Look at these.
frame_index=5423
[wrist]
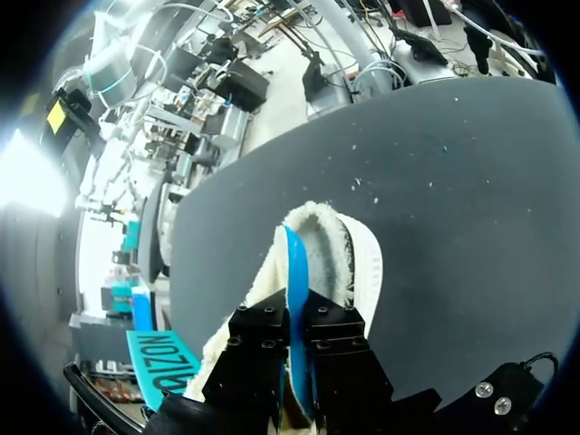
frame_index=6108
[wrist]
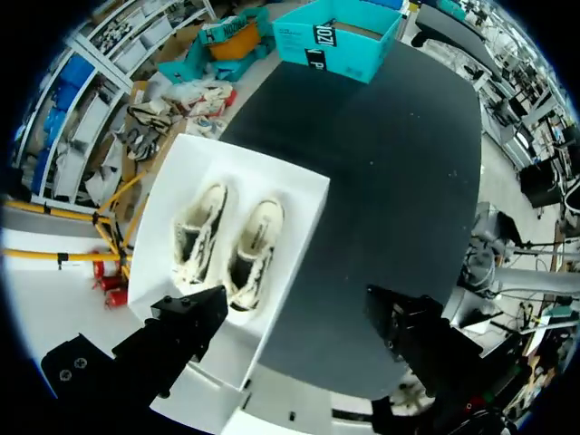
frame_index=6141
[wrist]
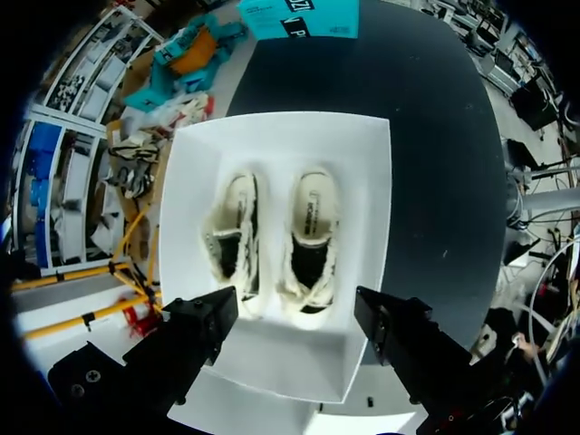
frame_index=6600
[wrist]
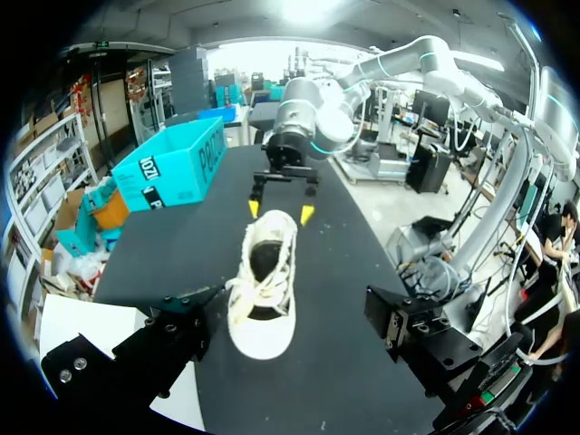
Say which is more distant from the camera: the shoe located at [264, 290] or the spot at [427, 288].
Given the shoe located at [264, 290] and the spot at [427, 288], the farther one from the lens is the spot at [427, 288].
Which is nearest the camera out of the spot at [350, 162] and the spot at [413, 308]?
Between the spot at [413, 308] and the spot at [350, 162], the nearer to the camera turns out to be the spot at [413, 308].
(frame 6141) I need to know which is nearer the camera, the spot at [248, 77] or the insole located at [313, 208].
Of the spot at [248, 77] and the insole located at [313, 208], the shallower in depth is the insole located at [313, 208].
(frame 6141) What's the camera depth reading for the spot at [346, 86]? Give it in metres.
Along the camera's viewing axis, the spot at [346, 86] is 0.315 m out.
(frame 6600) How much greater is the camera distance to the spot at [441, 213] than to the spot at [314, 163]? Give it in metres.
The difference in camera distance, the spot at [441, 213] minus the spot at [314, 163], is 1.143 m.
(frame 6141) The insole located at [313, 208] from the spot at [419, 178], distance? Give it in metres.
The real-world distance between the insole located at [313, 208] and the spot at [419, 178] is approximately 0.205 m.
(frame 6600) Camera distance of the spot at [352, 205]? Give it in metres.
Measured from the camera, the spot at [352, 205] is 0.499 m away.
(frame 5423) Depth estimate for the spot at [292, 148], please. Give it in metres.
The distance from the camera to the spot at [292, 148] comes out to 0.229 m.
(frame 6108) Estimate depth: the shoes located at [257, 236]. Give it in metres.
Along the camera's viewing axis, the shoes located at [257, 236] are 0.363 m out.
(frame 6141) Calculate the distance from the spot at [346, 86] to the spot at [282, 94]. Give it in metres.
distance from the spot at [346, 86] to the spot at [282, 94] is roughly 0.137 m
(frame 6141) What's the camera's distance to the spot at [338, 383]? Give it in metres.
The distance from the camera to the spot at [338, 383] comes out to 0.209 m.
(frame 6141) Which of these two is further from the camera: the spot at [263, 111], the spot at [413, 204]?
Seen from the camera, of the spot at [263, 111] and the spot at [413, 204] the further one is the spot at [263, 111].
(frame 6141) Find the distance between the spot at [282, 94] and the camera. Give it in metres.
From the lens, the spot at [282, 94] is about 0.342 m away.
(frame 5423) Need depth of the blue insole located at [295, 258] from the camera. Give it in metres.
The distance from the camera to the blue insole located at [295, 258] comes out to 0.102 m.
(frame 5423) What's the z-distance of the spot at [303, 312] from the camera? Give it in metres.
Looking through the camera, the spot at [303, 312] is about 0.088 m away.
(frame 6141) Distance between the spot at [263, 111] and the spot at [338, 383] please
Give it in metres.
Measured point to point, the spot at [263, 111] and the spot at [338, 383] are 0.516 m apart.
